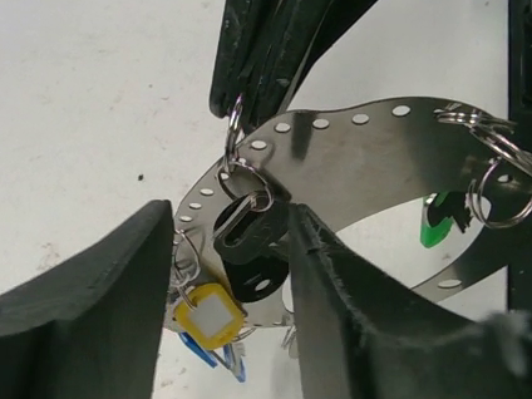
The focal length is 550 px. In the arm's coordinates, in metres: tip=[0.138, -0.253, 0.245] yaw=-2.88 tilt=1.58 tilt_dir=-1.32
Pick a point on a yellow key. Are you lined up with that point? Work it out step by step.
Yellow key: at (212, 320)
Where the gripper would land, going straight down: (236, 226)
Gap right in the image ≈ -0.016 m
Gap up in the image ≈ -0.011 m
Image right, in the arm's axes = (cos(yaw), sin(yaw)) = (cos(-2.88), sin(-2.88)) = (-0.966, -0.259)
Image up, in the arm's axes = (-sin(yaw), cos(yaw)) = (0.259, -0.966)
Move = gap right · image right + gap up · image up = -0.016 · (-0.966, -0.259) + (-0.011) · (0.259, -0.966) = (0.013, 0.015) m
Target = tip + move = (0.138, -0.253) + (0.013, 0.015) = (0.151, -0.238) m
Length of the move = √(0.013² + 0.015²) = 0.01985 m
Lined up (within 0.02 m)? 0.01985 < 0.02, so yes
